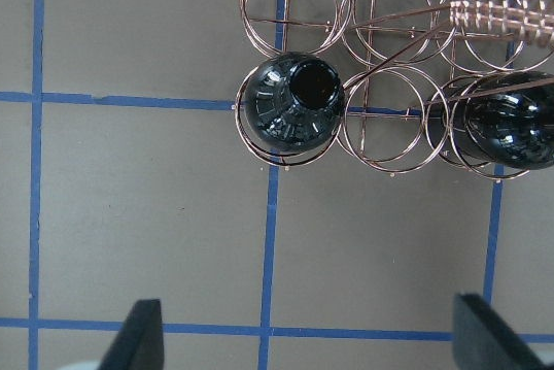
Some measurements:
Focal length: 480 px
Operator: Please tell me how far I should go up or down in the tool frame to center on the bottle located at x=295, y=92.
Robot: up 0.071m
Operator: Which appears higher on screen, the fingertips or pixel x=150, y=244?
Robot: pixel x=150, y=244
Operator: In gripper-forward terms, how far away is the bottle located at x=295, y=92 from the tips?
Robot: 0.083m
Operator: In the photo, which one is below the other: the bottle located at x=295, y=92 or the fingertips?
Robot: the fingertips
